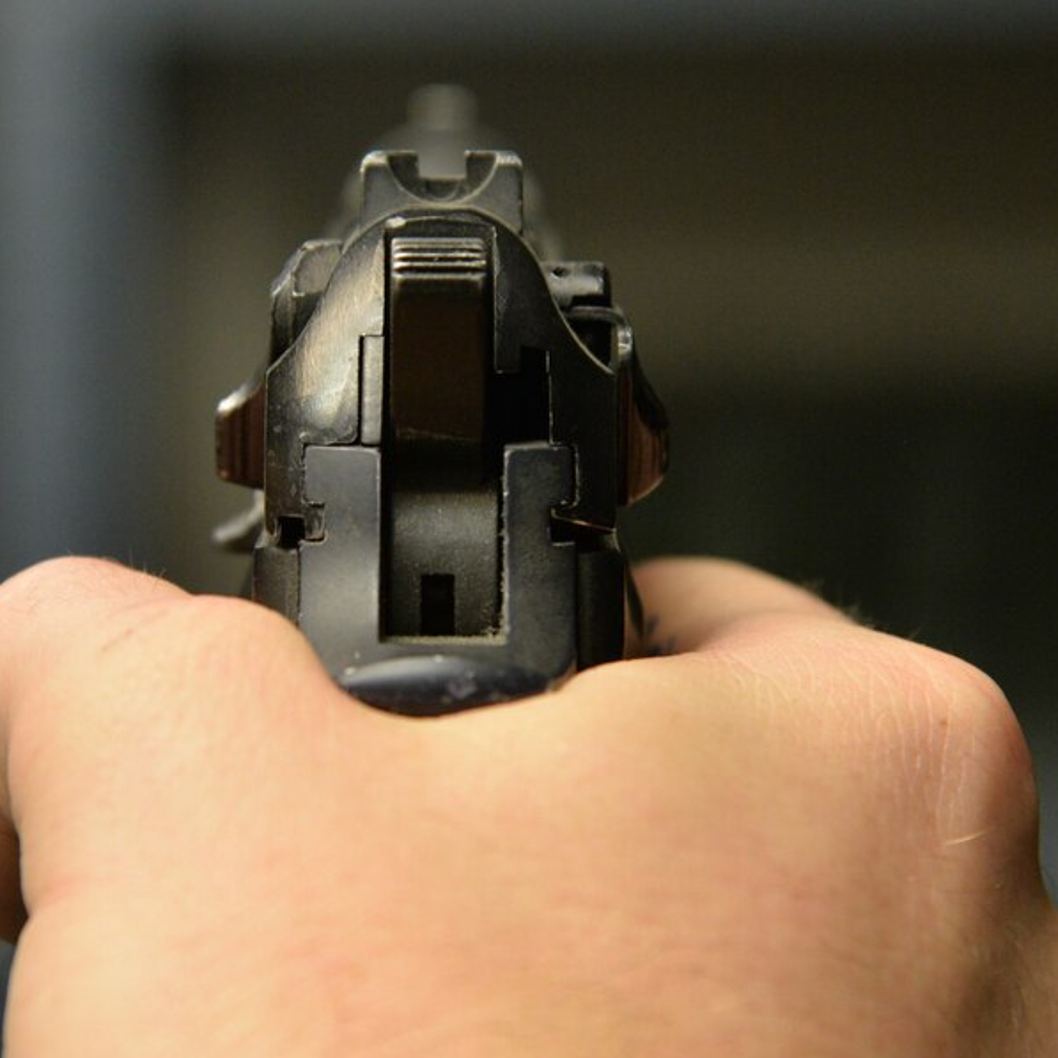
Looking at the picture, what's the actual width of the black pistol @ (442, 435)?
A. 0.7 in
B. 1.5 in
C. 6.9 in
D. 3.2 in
B. 1.5 in

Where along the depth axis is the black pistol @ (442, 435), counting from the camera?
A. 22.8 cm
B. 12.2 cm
A. 22.8 cm

